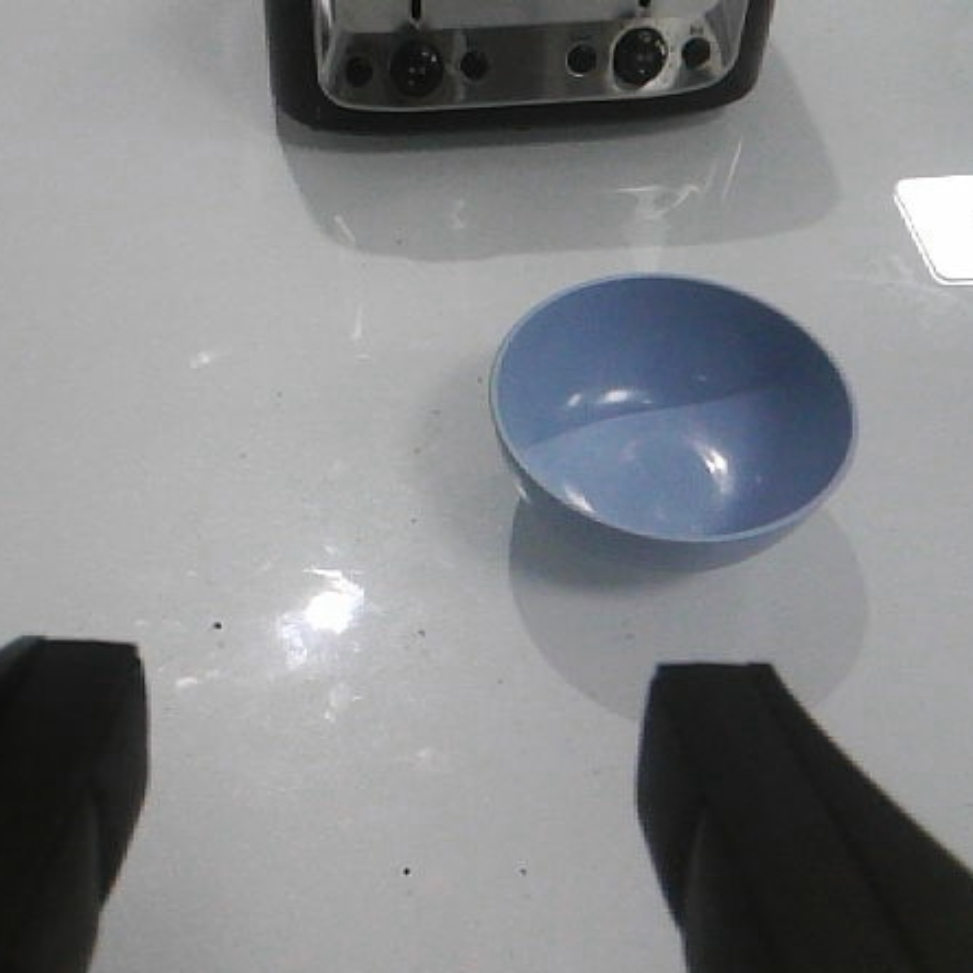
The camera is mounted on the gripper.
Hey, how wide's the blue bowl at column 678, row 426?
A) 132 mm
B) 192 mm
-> A
